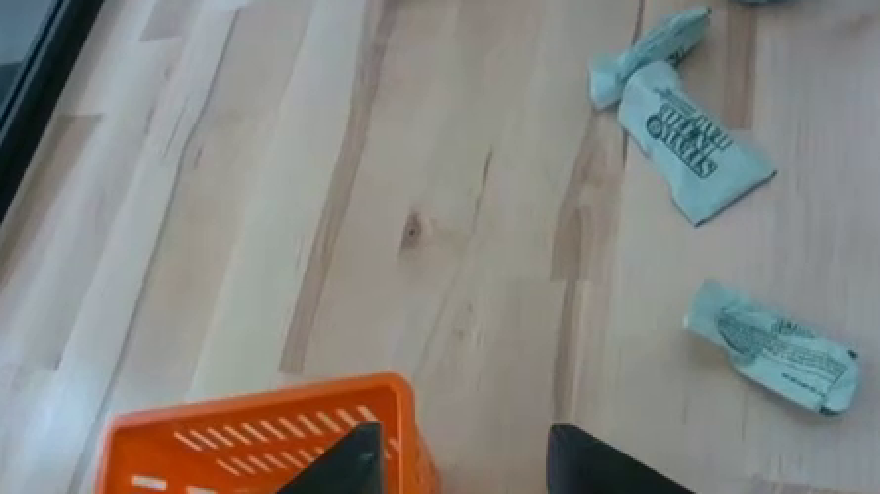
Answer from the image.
how far away is the orange basket @ (202, 459) from the camera in this shot Answer: 23.3cm
gripper has to go right for the orange basket @ (202, 459)? Answer: no
